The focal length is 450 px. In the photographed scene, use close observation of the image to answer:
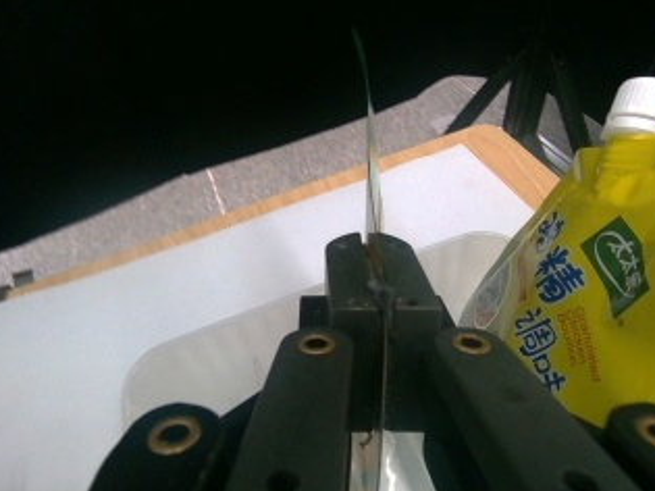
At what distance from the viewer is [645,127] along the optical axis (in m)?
0.166

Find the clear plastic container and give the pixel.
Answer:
(198, 360)

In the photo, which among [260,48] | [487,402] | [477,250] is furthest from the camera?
[260,48]

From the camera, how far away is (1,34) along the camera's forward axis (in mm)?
893

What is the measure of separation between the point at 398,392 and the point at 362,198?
0.368 meters

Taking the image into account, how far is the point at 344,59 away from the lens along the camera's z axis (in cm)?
123.4

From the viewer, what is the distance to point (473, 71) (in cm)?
145.5

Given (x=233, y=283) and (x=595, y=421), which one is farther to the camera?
(x=233, y=283)

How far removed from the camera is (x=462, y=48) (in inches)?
53.61

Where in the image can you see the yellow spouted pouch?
[635,298]

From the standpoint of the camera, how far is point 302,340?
0.074m

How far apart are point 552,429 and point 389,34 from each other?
132.7 centimetres

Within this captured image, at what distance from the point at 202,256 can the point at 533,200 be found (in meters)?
0.310

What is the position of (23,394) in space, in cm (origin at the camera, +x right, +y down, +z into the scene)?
(-23.6, 11.6, 34.6)

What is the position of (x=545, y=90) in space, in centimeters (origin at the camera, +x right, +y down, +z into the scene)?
(63.9, -45.3, 131.9)

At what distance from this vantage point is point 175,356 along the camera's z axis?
25.4cm

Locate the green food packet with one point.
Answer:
[369,152]

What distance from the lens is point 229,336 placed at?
26.0cm

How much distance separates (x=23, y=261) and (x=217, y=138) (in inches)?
27.70

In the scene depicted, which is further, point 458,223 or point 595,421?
point 458,223
